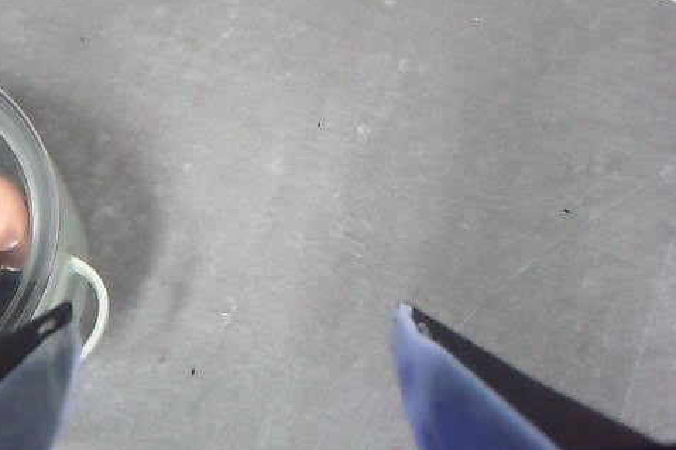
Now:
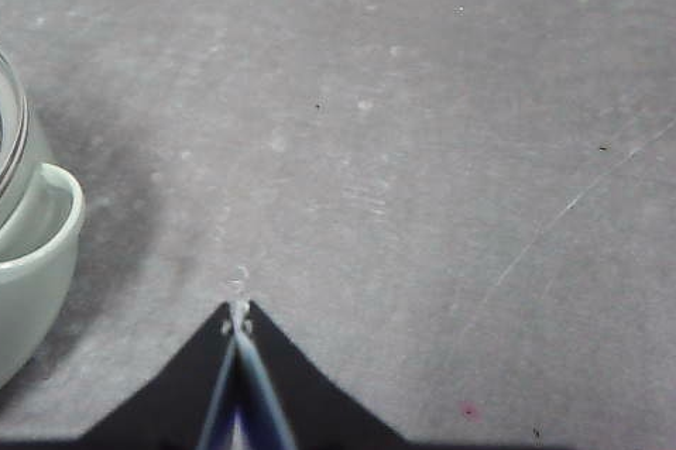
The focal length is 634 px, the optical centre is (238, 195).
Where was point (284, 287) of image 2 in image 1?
[266, 323]
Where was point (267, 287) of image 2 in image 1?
[251, 322]
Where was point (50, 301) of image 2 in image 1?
hidden
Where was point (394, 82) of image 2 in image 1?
[395, 105]
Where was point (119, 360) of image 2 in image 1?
[118, 381]
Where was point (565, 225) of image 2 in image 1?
[514, 288]
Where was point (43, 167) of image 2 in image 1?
[71, 259]
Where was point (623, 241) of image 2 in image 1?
[557, 312]
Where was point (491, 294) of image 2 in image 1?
hidden
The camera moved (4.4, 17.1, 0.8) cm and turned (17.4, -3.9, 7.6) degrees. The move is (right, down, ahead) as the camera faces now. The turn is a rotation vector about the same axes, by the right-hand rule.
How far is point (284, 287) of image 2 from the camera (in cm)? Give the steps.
Match in image 1: (266, 323)
Lens distortion: small
Corrected for the turn = (266, 323) rotated by (-17.4, 3.9, -7.6) degrees = (348, 536)
Disparity in y = 536 − 287 = 249 px
Pixels from centre = 536 − 195 = 341 px
Depth = (focal length × move down − pixels from centre × move ahead) / disparity = (634 × 17.1 − 341 × 0.8) / 249 = (10841.4 − 272.8) / 249 = 10568.6 / 249 = 42.4 cm
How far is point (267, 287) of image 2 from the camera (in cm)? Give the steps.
Match in image 1: (251, 322)
Lens distortion: small
Corrected for the turn = (251, 322) rotated by (-17.4, 3.9, -7.6) degrees = (331, 537)
Disparity in y = 537 − 287 = 250 px
Pixels from centre = 537 − 195 = 342 px
Depth = (focal length × move down − pixels from centre × move ahead) / disparity = (634 × 17.1 − 342 × 0.8) / 250 = (10841.4 − 273.6) / 250 = 10567.8 / 250 = 42.3 cm
